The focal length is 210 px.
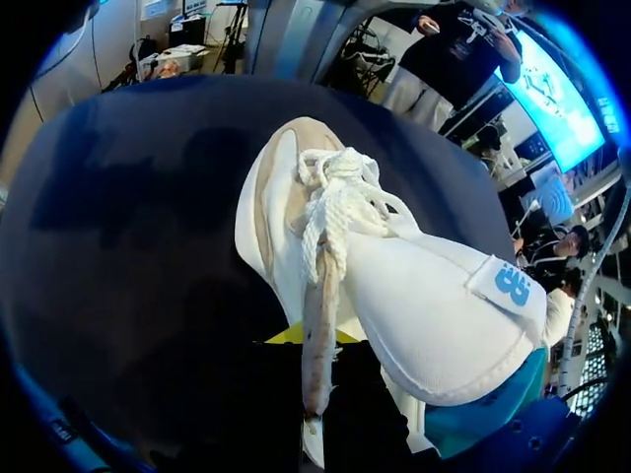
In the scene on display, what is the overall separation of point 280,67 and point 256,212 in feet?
2.228

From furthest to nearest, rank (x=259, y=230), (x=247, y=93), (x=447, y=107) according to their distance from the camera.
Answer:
1. (x=447, y=107)
2. (x=247, y=93)
3. (x=259, y=230)

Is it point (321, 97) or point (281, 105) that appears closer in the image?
point (281, 105)

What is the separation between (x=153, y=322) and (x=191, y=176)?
17.7 centimetres

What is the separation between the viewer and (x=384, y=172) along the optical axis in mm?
324

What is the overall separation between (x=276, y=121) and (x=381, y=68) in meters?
1.926

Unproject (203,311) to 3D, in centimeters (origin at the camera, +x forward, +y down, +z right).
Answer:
(18.0, 7.1, -11.0)

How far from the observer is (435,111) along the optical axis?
75.6 cm

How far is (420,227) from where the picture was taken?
31.1 centimetres

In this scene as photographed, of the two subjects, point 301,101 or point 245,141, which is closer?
point 245,141

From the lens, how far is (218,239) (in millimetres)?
208

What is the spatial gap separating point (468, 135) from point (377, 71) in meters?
1.718

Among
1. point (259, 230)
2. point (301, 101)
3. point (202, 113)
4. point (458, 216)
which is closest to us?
point (259, 230)

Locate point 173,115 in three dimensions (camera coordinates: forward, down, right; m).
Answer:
(0.236, -0.205, -0.229)

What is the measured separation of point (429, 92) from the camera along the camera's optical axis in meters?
0.716

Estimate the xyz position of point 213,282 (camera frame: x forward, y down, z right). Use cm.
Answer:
(19.3, 4.2, -10.2)

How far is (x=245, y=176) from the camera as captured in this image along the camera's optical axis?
0.794ft

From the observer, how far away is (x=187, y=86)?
264 millimetres

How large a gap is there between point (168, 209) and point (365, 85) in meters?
2.373

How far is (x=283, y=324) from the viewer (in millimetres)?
201

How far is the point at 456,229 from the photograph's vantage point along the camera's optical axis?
1.157 feet

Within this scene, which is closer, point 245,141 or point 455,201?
point 245,141

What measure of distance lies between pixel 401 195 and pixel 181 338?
365 mm
